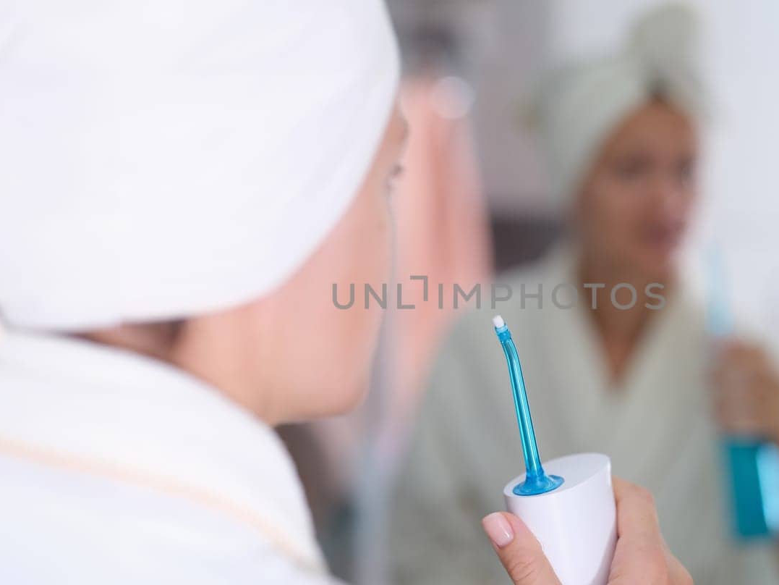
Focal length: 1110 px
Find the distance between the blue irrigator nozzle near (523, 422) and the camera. Approximately 50.0 cm.
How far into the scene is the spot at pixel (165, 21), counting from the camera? The depth is 49.4 cm.
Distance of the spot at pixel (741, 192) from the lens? Around 74.4 cm.
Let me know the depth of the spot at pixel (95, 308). Depth: 52.9 cm.
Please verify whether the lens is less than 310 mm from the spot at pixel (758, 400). no
